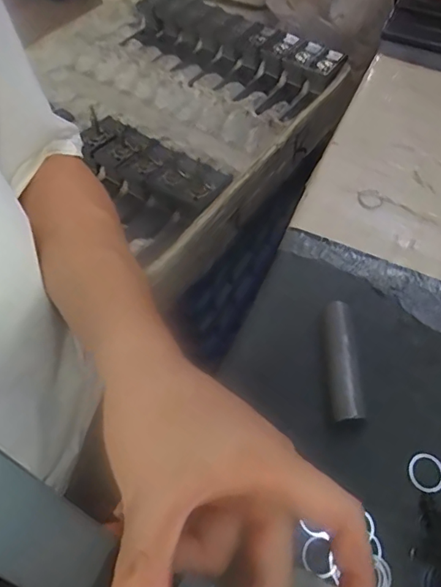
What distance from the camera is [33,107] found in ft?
1.145

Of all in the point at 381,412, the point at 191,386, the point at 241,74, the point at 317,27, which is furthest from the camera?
the point at 317,27

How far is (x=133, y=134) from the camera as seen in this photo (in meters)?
0.721

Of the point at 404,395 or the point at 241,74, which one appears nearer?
the point at 404,395

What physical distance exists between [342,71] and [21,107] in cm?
60.5

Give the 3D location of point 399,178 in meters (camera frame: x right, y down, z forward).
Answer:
(0.187, -0.120, 0.484)

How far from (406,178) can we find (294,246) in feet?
0.498

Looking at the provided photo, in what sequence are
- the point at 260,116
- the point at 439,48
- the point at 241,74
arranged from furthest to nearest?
the point at 241,74 → the point at 260,116 → the point at 439,48

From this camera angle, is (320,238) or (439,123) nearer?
(320,238)

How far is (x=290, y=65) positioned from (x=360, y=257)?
51.1 centimetres

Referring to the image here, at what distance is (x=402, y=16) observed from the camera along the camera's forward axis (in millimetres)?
643

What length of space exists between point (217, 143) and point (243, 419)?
24.39 inches

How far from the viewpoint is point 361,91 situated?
1.873 ft

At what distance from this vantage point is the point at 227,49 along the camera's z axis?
0.859 metres

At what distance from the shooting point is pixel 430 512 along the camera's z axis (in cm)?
33.2

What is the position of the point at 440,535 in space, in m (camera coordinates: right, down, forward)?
(0.146, 0.159, 0.324)

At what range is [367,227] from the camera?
45.2 cm

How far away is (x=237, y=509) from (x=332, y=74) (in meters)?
0.733

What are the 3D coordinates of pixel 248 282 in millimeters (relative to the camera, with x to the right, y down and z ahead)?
(59, -23, 981)

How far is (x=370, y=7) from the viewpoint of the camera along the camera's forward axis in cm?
102.2

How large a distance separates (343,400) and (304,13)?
0.974 m

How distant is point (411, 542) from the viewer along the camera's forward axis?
32.5 centimetres

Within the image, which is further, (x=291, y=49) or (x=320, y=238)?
(x=291, y=49)
